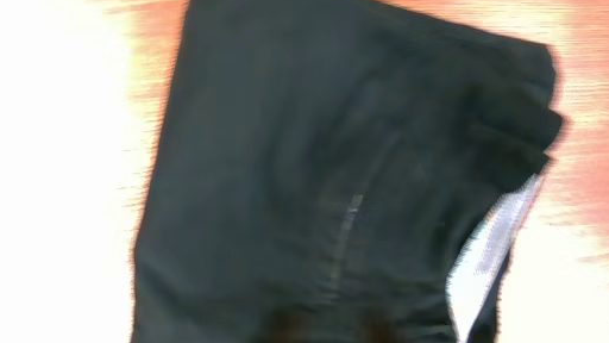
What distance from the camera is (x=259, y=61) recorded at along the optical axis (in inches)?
9.81

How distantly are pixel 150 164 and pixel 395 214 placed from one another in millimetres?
170

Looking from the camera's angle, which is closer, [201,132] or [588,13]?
[201,132]

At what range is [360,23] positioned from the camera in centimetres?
25.7

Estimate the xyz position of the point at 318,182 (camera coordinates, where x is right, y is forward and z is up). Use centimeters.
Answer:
(1.0, 26.8, -0.8)

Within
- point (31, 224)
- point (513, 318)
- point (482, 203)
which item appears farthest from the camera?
point (513, 318)

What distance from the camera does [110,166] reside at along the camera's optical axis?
0.250 metres

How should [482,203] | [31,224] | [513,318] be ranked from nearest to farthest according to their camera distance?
[31,224], [482,203], [513,318]

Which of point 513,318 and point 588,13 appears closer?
point 588,13

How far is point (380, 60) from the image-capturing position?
0.857 feet

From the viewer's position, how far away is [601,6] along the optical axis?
29.1 centimetres

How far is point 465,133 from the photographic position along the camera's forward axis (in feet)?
0.901

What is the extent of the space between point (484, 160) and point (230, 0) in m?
0.206

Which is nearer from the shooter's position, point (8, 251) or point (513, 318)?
point (8, 251)

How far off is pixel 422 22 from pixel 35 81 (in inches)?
9.60

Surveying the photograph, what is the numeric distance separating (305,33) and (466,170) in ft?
0.494

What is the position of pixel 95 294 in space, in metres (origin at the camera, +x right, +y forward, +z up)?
(-0.139, 0.263, -0.082)

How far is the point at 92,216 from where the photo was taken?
253mm

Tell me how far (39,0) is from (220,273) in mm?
189

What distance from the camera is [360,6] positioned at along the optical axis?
0.256 meters

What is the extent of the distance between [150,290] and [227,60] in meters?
0.157

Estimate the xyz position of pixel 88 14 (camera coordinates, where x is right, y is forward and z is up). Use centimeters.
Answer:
(-12.3, 23.2, 8.9)

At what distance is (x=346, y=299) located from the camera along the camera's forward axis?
28.2 centimetres
